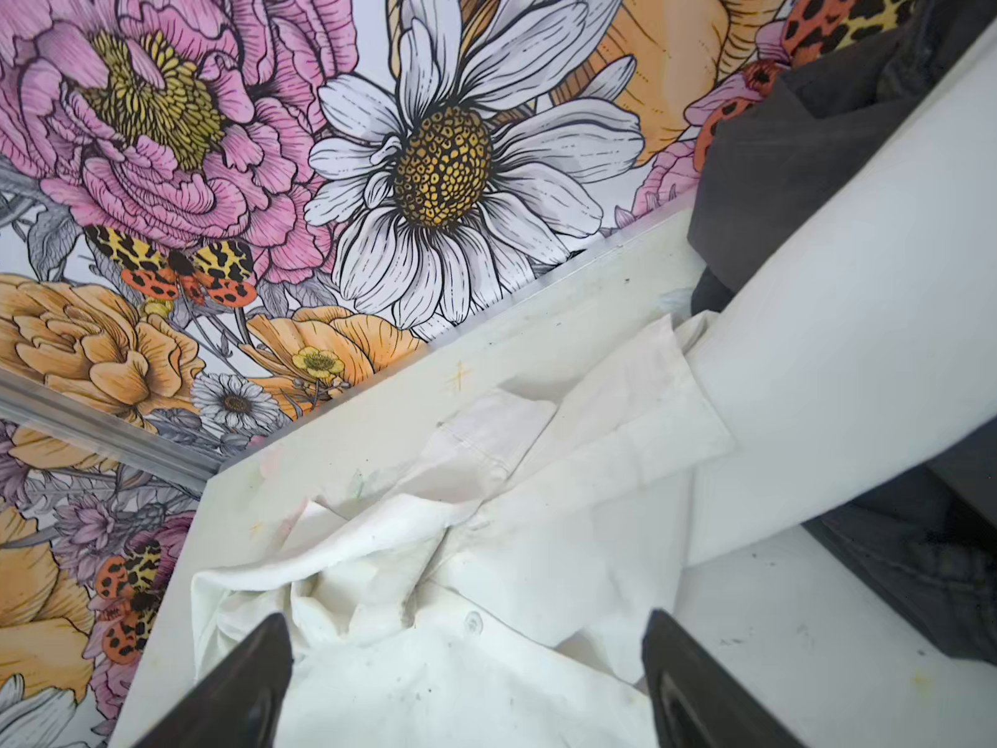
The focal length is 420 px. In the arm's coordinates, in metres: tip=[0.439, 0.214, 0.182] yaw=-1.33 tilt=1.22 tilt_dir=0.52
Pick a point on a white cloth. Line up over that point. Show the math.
White cloth: pixel (516, 551)
Spot straight below the gripper: (677, 689)
Gap right in the image: about -0.056 m
Gap up in the image: about 0.062 m
Image right, in the arm's axes = (cos(yaw), sin(yaw)) = (cos(-1.33), sin(-1.33)) = (0.238, -0.971)
Image up, in the arm's axes = (-sin(yaw), cos(yaw)) = (0.971, 0.238)
Move = gap right * image right + gap up * image up = -0.056 * (0.238, -0.971) + 0.062 * (0.971, 0.238) = (0.047, 0.069) m
Target = tip + move = (0.439, 0.214) + (0.047, 0.069) = (0.486, 0.283) m
Length of the move = sqrt(0.047^2 + 0.069^2) = 0.083 m
Lined up already (within 0.02 m)? 0.083 >= 0.02, so no
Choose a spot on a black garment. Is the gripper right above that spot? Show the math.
Black garment: pixel (782, 157)
Spot straight below the gripper: (677, 689)
Gap right in the image: about 0.145 m
Gap up in the image: about 0.228 m
Image right, in the arm's axes = (cos(yaw), sin(yaw)) = (cos(-1.33), sin(-1.33)) = (0.238, -0.971)
Image up, in the arm's axes = (-sin(yaw), cos(yaw)) = (0.971, 0.238)
Move = gap right * image right + gap up * image up = 0.145 * (0.238, -0.971) + 0.228 * (0.971, 0.238) = (0.256, -0.087) m
Target = tip + move = (0.439, 0.214) + (0.256, -0.087) = (0.695, 0.127) m
Length of the move = sqrt(0.256^2 + (-0.087)^2) = 0.270 m
Lined up (within 0.02 m)? 0.270 >= 0.02, so no
